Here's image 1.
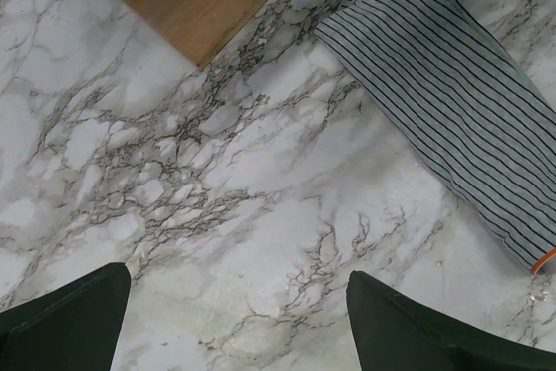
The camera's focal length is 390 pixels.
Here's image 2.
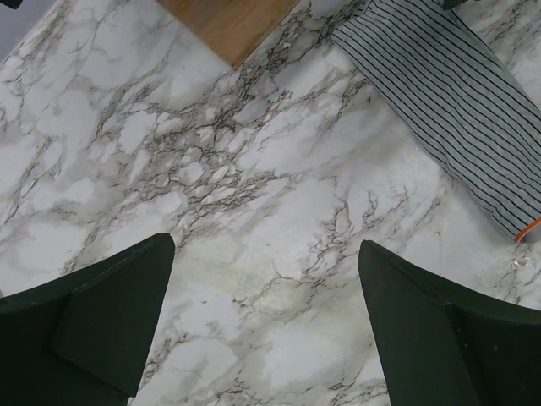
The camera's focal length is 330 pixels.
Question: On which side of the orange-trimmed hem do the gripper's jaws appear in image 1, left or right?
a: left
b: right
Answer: a

